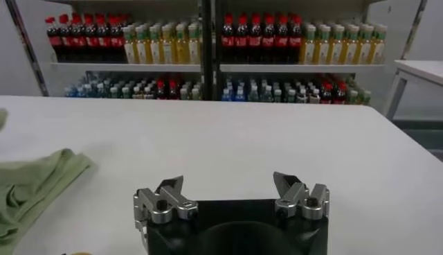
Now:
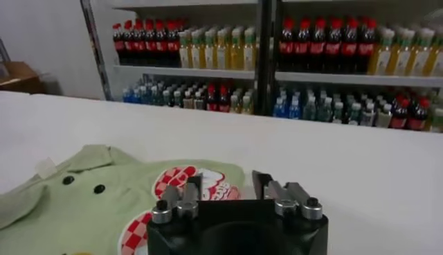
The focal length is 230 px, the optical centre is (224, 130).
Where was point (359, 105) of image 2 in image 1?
[294, 91]
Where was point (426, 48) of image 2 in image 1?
[339, 40]
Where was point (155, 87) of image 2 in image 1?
[101, 84]
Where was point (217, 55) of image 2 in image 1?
[163, 49]
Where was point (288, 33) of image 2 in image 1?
[229, 28]
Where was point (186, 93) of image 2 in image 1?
[135, 88]
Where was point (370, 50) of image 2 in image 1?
[298, 43]
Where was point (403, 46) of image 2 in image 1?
[323, 39]
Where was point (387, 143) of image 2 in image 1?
[304, 114]
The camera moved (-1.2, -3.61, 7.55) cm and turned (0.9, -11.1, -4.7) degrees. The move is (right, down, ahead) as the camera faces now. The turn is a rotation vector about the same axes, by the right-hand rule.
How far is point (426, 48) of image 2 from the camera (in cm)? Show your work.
Match in image 1: (339, 40)
Lens distortion: small
Without the rotation = (339, 40) rotated by (-0.9, 11.1, 4.7) degrees = (409, 45)
Shift in x = 409 - 426 = -17 px
Pixels from centre = 409 - 224 = 185 px
Depth = (focal length * move right - pixels from centre * move ahead) / shift = (230 * (-1.2) - 185 * 7.55) / (-17) = (-276 - 1396.75) / (-17) = -1672.75 / (-17) = 98.4 cm
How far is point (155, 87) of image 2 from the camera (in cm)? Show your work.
Match in image 1: (101, 84)
Lens distortion: small
Without the rotation = (101, 84) rotated by (-0.9, 11.1, 4.7) degrees = (157, 84)
Shift in y = 84 - 87 = -3 px, too small to triangulate
Depth by eye: about 144.7 cm
